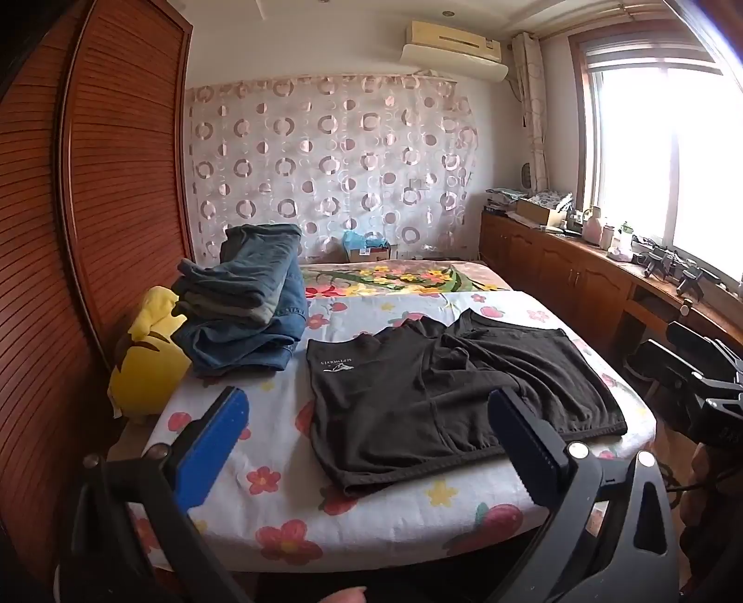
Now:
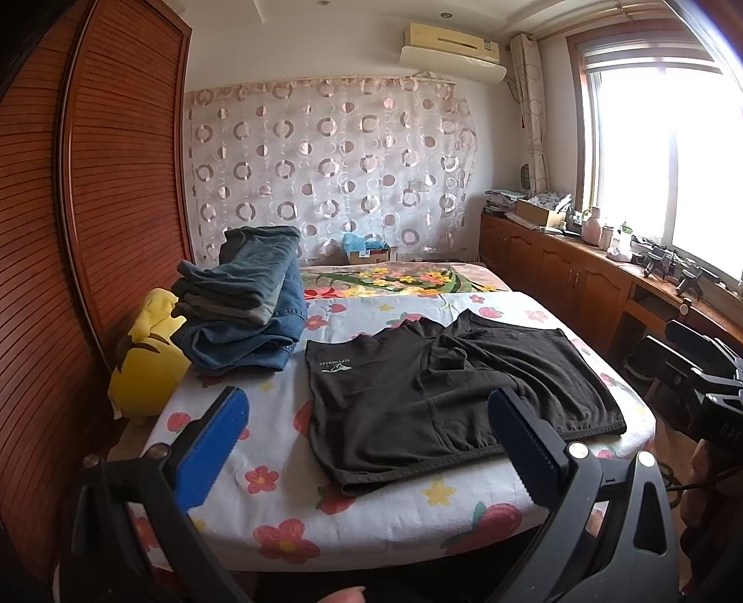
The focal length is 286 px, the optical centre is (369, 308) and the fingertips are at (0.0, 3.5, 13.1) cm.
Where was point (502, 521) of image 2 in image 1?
[503, 522]
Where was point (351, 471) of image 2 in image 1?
[353, 472]
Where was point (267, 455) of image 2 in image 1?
[268, 455]
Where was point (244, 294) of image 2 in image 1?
[246, 293]
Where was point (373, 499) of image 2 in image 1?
[375, 500]
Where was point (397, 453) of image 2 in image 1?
[399, 454]
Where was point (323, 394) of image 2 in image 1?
[325, 394]
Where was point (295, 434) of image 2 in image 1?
[296, 434]
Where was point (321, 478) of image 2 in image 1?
[323, 479]
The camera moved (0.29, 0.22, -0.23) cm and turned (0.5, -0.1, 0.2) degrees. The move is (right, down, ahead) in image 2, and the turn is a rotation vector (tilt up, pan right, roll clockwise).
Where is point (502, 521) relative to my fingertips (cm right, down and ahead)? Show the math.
In image 1: (503, 522)
Lens distortion: too large to triangulate
Depth ≈ 18.0 cm
Right of the camera ≈ 11.9 cm
Down from the camera ≈ 19.1 cm
Offset = (right, down, depth) - fingertips = (11.9, 19.1, 18.0) - (0.0, 3.5, 13.1) = (11.9, 15.6, 4.9) cm
Would closing now pinch that exact spot? no
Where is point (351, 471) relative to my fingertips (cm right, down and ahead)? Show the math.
In image 1: (353, 472)
Lens distortion: too large to triangulate
Depth ≈ 23.7 cm
Right of the camera ≈ -1.6 cm
Down from the camera ≈ 15.4 cm
Offset = (right, down, depth) - fingertips = (-1.6, 15.4, 23.7) - (0.0, 3.5, 13.1) = (-1.6, 11.9, 10.6) cm
Would closing now pinch that exact spot? no
